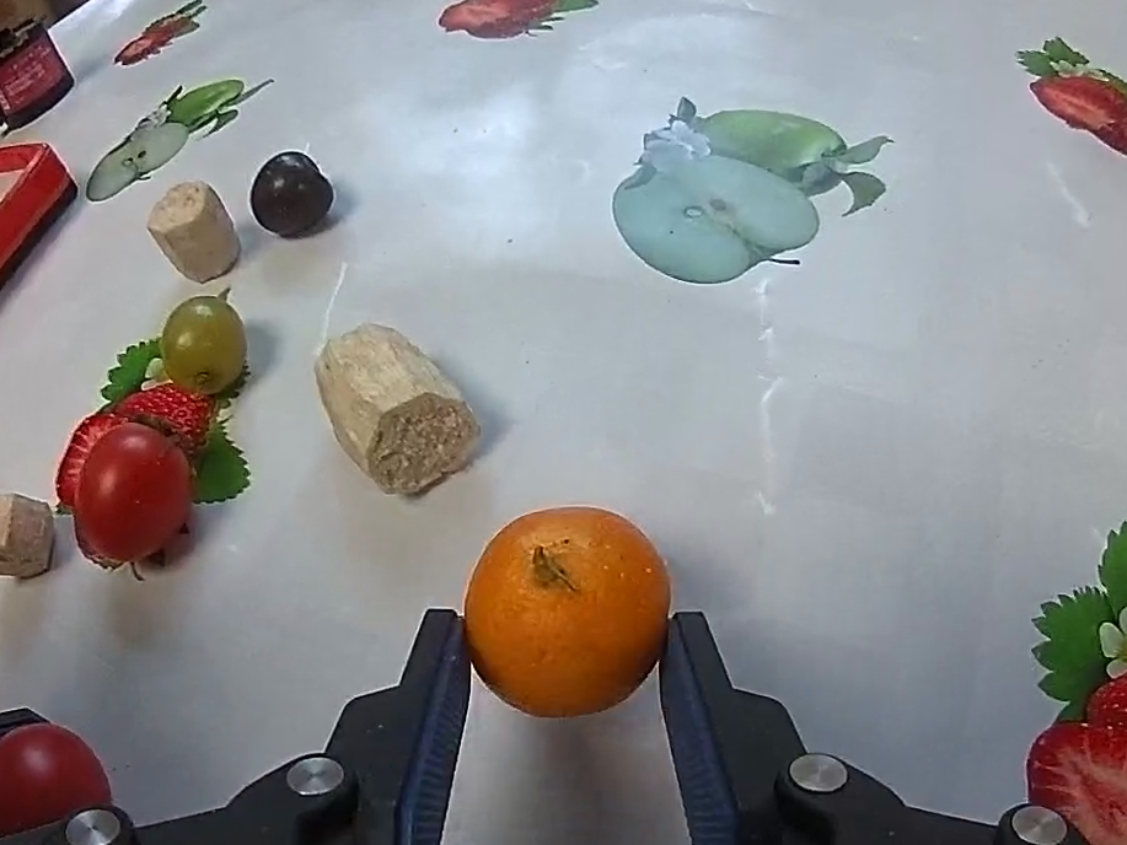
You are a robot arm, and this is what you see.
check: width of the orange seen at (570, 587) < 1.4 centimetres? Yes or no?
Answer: No
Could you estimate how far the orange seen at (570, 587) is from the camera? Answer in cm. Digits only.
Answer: 11.1
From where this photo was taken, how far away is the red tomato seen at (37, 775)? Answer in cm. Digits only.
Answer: 11.5
